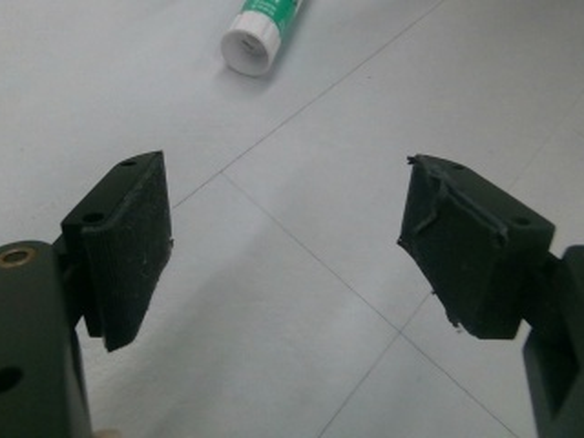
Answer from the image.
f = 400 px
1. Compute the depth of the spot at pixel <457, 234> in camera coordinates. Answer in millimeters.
91 mm.
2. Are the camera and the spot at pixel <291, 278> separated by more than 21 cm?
No.
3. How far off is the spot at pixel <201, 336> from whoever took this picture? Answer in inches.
5.2 in.
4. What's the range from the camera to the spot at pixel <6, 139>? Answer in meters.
0.156 m.
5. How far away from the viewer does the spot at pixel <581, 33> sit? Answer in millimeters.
245 mm.
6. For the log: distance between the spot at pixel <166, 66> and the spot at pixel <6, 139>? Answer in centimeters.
7.8 cm.
